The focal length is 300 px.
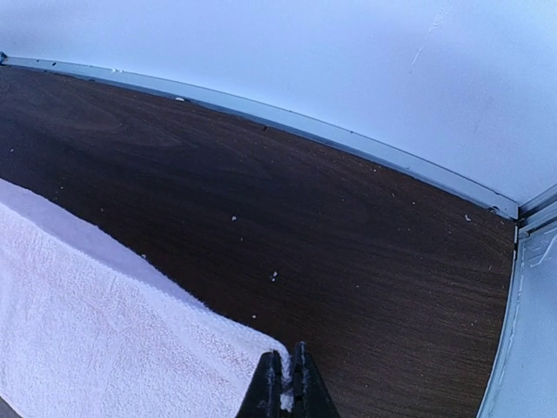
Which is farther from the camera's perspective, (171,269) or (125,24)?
(125,24)

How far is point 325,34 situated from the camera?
20.4cm

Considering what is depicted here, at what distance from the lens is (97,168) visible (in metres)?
0.263

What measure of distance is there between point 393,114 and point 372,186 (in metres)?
0.071

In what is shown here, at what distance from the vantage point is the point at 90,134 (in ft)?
0.920

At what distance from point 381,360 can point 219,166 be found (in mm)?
215

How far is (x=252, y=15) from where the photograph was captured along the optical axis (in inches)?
8.21

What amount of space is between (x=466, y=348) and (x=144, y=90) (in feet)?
1.421

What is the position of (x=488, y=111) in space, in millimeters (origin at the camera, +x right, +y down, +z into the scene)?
(171, -79, 196)

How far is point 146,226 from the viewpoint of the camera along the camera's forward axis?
24.1cm

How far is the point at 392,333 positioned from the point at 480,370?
0.324 ft

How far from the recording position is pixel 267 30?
0.718 ft

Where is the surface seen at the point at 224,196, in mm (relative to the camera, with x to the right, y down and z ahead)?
(-50, -9, 251)

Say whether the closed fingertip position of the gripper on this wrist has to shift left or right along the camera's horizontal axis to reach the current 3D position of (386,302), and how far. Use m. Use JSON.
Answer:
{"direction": "right", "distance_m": 0.081}

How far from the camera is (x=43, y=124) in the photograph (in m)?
0.291

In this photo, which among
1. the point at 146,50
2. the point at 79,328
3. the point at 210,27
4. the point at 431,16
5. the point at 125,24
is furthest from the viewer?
the point at 146,50

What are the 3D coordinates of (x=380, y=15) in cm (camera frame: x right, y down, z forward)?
(6.9, -13.5, 17.0)

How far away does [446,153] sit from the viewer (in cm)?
26.1

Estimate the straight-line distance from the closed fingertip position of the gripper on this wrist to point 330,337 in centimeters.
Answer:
12.9

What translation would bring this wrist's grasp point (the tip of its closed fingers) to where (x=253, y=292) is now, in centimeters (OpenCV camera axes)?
(-2.4, 1.1, 12.9)

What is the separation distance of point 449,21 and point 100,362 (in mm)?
365

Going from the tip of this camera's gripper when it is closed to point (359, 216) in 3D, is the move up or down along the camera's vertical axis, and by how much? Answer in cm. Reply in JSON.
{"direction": "up", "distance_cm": 4.7}

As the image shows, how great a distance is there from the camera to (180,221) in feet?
0.796

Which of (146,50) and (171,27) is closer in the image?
(171,27)

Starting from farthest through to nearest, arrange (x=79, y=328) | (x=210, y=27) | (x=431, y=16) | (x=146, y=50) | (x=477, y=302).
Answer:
(x=146, y=50), (x=210, y=27), (x=477, y=302), (x=79, y=328), (x=431, y=16)

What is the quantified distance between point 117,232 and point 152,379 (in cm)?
13.1

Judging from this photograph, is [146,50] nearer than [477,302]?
No
